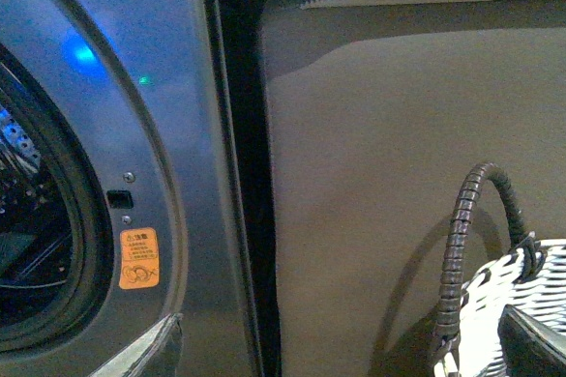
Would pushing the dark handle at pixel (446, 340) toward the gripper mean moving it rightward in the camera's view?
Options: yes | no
no
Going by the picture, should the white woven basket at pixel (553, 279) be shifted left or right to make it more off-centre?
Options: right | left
right
